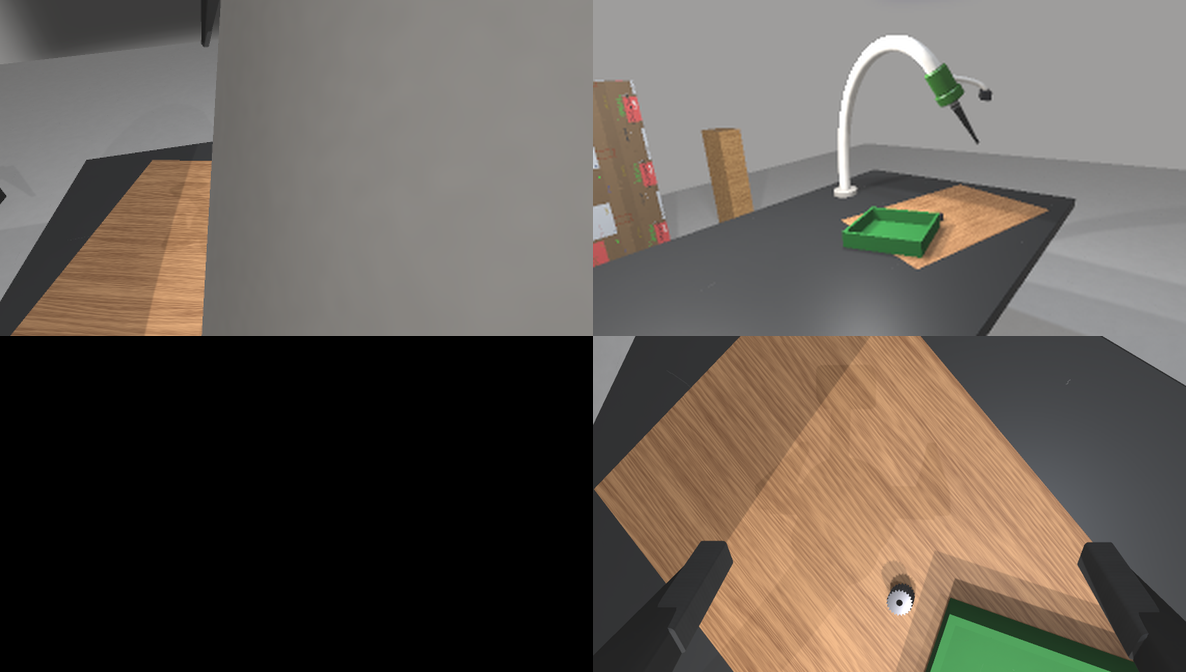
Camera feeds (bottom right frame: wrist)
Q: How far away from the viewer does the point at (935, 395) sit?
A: About 33.8 centimeters
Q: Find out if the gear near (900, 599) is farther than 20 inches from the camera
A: No
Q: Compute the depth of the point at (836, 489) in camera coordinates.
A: About 36.2 centimeters
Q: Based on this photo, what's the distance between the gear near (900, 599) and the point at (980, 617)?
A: About 7.2 centimeters
